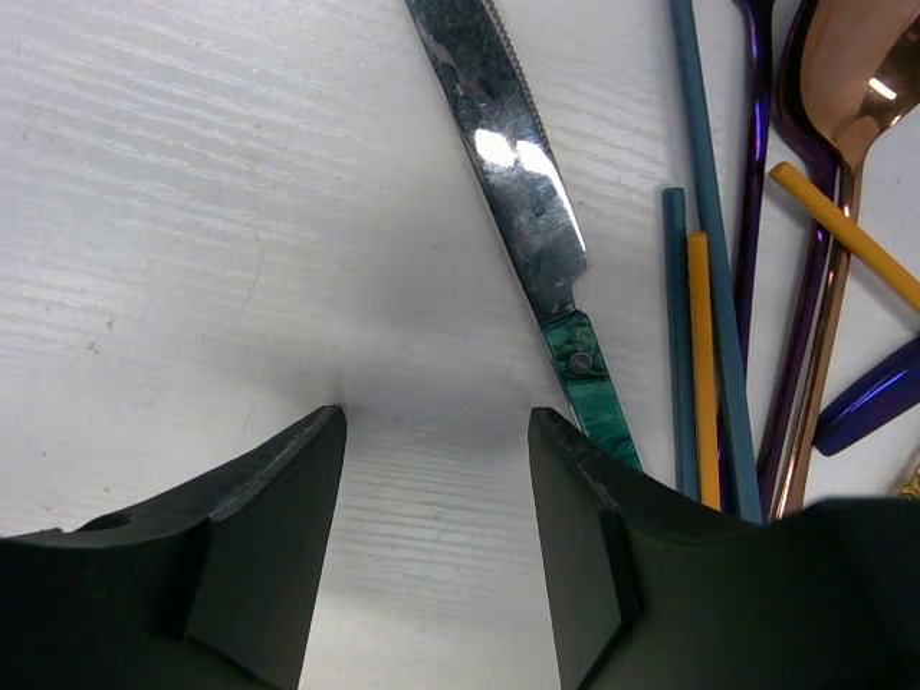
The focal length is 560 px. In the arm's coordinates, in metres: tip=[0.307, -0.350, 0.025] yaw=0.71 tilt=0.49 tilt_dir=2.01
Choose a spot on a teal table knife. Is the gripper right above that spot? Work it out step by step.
Teal table knife: at (462, 32)
Where the gripper would land: (432, 416)
Gap right in the image ≈ 0.007 m
Gap up in the image ≈ 0.089 m
Image right, in the arm's axes = (cos(yaw), sin(yaw)) = (cos(0.71), sin(0.71)) = (0.758, 0.652)
Image up, in the arm's axes = (-sin(yaw), cos(yaw)) = (-0.652, 0.758)
Move = gap right * image right + gap up * image up = 0.007 * (0.758, 0.652) + 0.089 * (-0.652, 0.758) = (-0.053, 0.072) m
Target = tip + move = (0.307, -0.350) + (-0.053, 0.072) = (0.254, -0.278) m
Length of the move = sqrt((-0.053)^2 + 0.072^2) = 0.089 m
Lined up (within 0.02 m)? 0.089 >= 0.02, so no
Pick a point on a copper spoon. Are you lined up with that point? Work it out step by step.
Copper spoon: at (860, 56)
Where the gripper would land: (432, 416)
Gap right in the image ≈ 0.079 m
Gap up in the image ≈ 0.085 m
Image right, in the arm's axes = (cos(yaw), sin(yaw)) = (cos(0.71), sin(0.71)) = (0.758, 0.652)
Image up, in the arm's axes = (-sin(yaw), cos(yaw)) = (-0.652, 0.758)
Move = gap right * image right + gap up * image up = 0.079 * (0.758, 0.652) + 0.085 * (-0.652, 0.758) = (0.004, 0.116) m
Target = tip + move = (0.307, -0.350) + (0.004, 0.116) = (0.311, -0.234) m
Length of the move = sqrt(0.004^2 + 0.116^2) = 0.116 m
Lined up (within 0.02 m)? 0.116 >= 0.02, so no
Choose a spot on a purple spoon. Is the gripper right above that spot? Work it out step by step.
Purple spoon: at (797, 130)
Where the gripper would land: (432, 416)
Gap right in the image ≈ 0.081 m
Gap up in the image ≈ 0.071 m
Image right, in the arm's axes = (cos(yaw), sin(yaw)) = (cos(0.71), sin(0.71)) = (0.758, 0.652)
Image up, in the arm's axes = (-sin(yaw), cos(yaw)) = (-0.652, 0.758)
Move = gap right * image right + gap up * image up = 0.081 * (0.758, 0.652) + 0.071 * (-0.652, 0.758) = (0.015, 0.107) m
Target = tip + move = (0.307, -0.350) + (0.015, 0.107) = (0.322, -0.243) m
Length of the move = sqrt(0.015^2 + 0.107^2) = 0.108 m
Lined up (within 0.02 m)? 0.108 >= 0.02, so no
